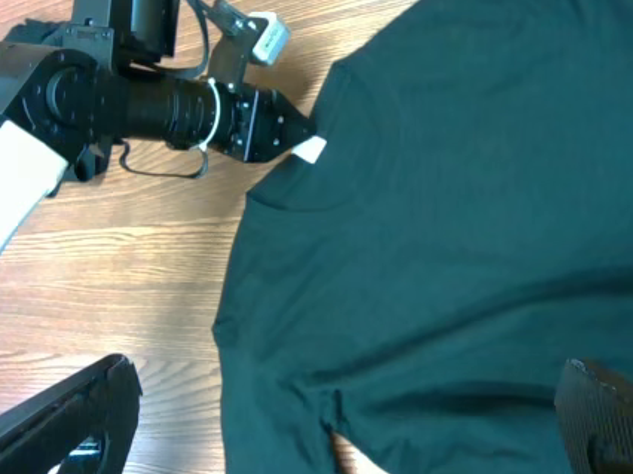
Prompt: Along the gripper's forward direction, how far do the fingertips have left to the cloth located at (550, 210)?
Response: 312mm

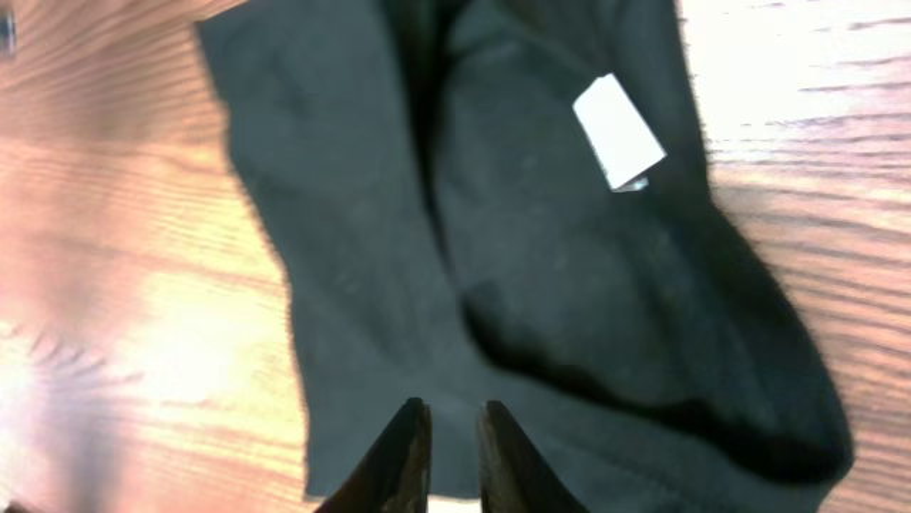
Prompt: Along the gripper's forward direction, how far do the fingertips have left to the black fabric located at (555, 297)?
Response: 90mm

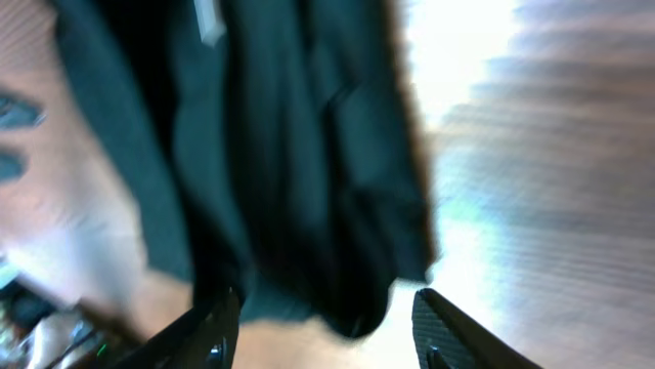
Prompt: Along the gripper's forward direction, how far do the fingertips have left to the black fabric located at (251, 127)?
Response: 111mm

